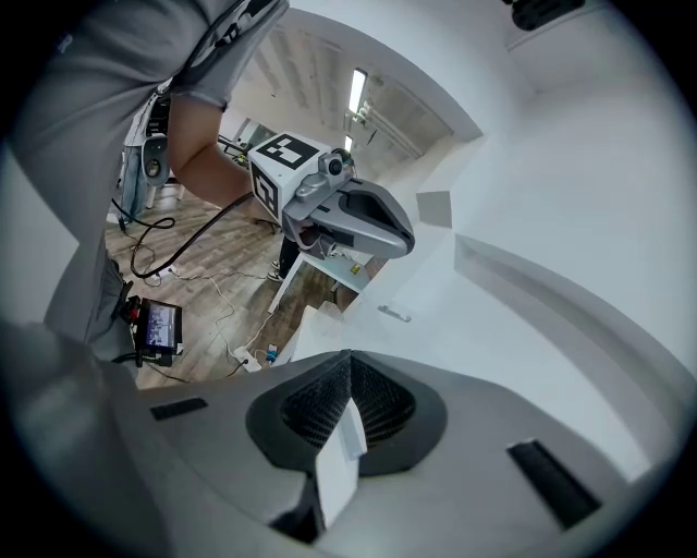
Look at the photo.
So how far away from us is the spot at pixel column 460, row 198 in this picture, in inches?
27
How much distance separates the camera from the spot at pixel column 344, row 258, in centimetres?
167
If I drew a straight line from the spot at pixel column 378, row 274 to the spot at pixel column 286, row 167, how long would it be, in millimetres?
1102
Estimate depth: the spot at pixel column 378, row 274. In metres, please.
1.20
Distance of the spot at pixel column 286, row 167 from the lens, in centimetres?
14
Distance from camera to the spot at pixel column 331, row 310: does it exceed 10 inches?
Yes
